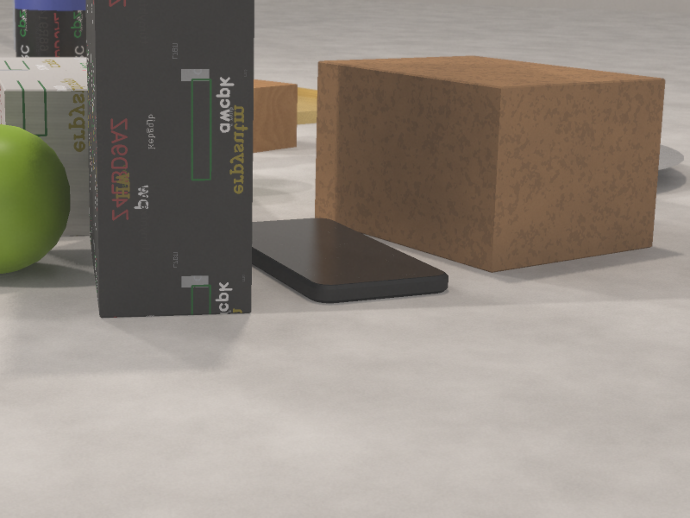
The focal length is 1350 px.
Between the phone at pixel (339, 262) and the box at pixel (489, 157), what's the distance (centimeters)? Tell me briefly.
roughly 8.8 centimeters

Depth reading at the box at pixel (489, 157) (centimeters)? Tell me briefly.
Roughly 63.8 centimeters from the viewpoint.

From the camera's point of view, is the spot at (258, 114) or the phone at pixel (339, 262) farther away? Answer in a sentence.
My answer is the spot at (258, 114).

